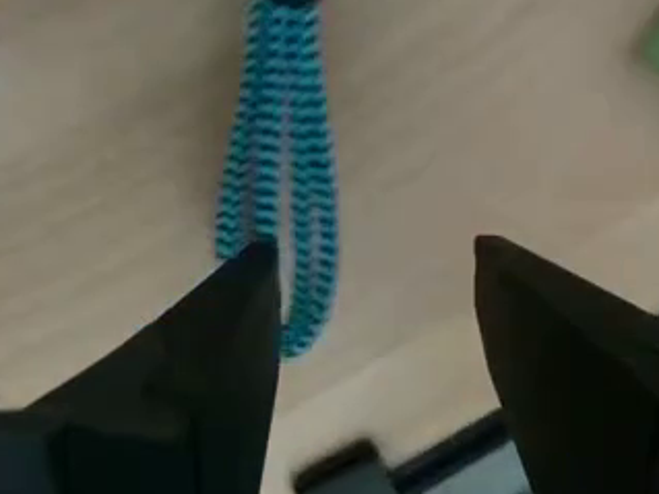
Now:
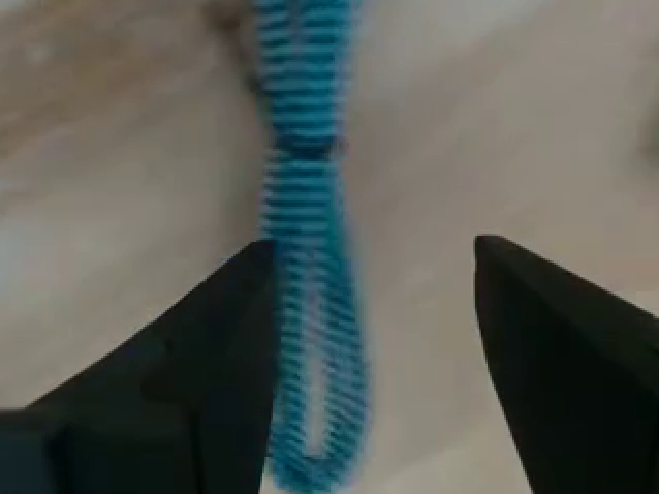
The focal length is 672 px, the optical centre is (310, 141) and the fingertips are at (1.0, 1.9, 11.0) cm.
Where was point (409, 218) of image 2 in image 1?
[390, 100]
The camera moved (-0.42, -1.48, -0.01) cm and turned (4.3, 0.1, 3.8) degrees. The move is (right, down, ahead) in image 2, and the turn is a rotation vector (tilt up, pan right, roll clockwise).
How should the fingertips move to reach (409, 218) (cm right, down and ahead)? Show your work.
Match in image 1: (390, 100)
Lens distortion: small
With the camera's turn undone = (390, 100) rotated by (-4.3, -0.1, -3.8) degrees = (387, 145)
Parallax in y = 145 − 218 = -73 px
Pixels from centre = 145 − 141 = 4 px
Depth = (focal length × move down − pixels from centre × move ahead) / parallax = (672 × (-1.48) − 4 × (-0.01)) / (-73) = (-994.56 − (-0.04)) / (-73) = -994.52 / (-73) = 13.6 cm
Right of the camera = (x − centre x) × depth / focal length = (409 − 310) × 13.6 / 672 = 2.0 cm
Down from the camera = (y − centre y) × depth / focal length = (218 − 141) × 13.6 / 672 = 1.6 cm
From the fingertips = (right, down, depth) − fingertips = (2.0, 1.6, 13.6) − (1.0, 1.9, 11.0) = (1.0, -0.3, 2.6) cm
Between the fingers? no
